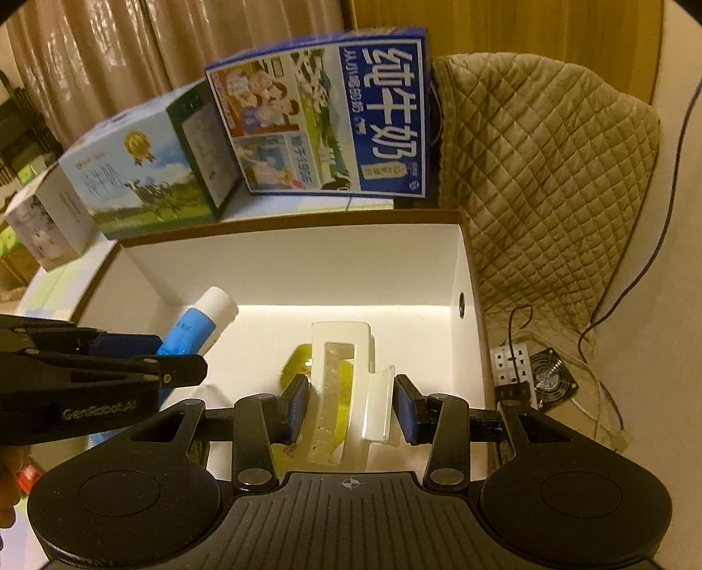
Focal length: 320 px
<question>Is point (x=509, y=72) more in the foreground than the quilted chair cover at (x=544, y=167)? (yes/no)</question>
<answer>Yes</answer>
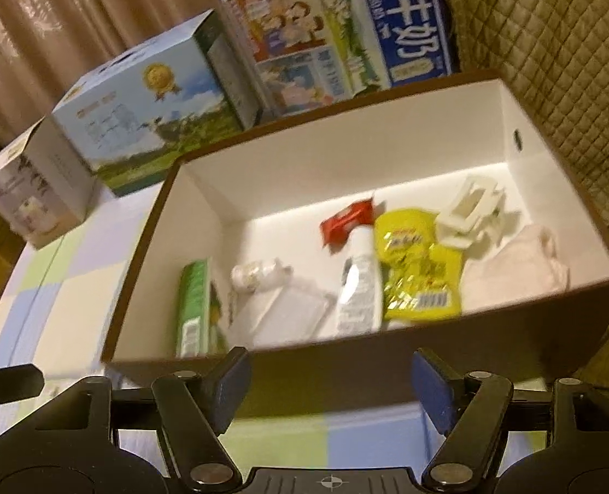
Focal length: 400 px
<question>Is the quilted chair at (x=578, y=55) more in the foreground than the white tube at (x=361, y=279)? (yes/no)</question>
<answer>No</answer>
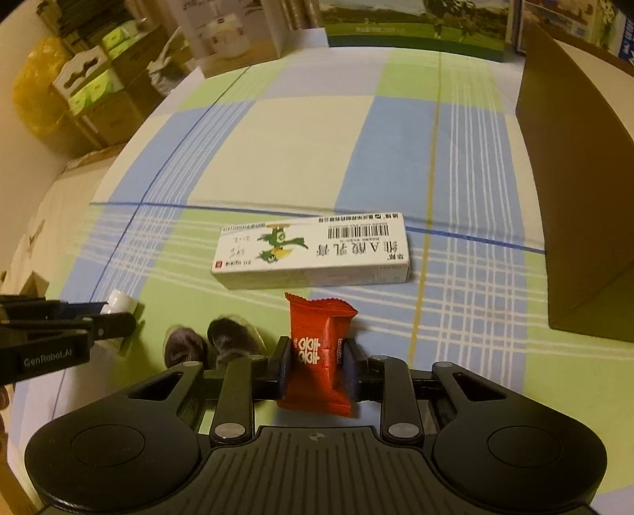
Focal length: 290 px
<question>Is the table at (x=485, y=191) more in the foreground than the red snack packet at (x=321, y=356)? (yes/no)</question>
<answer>No</answer>
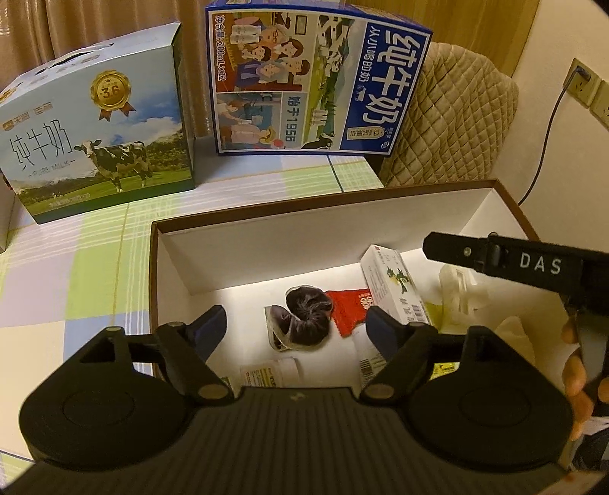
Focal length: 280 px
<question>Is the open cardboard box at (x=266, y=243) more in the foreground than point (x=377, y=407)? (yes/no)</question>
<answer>No</answer>
